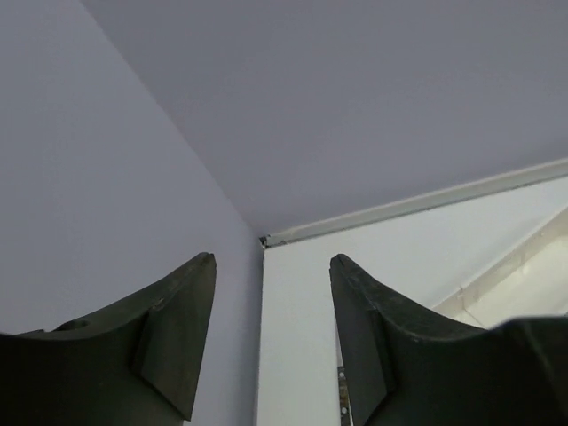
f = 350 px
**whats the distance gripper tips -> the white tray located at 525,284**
441 millimetres away.

